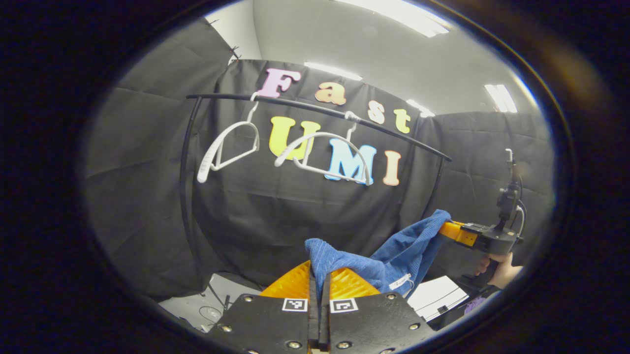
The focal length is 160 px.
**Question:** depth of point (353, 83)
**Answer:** 103.2 cm

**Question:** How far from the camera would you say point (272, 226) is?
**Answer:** 98.9 cm

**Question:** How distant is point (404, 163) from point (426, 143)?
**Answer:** 27.9 cm

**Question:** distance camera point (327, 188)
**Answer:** 102.5 cm

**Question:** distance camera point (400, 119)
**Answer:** 105.0 cm

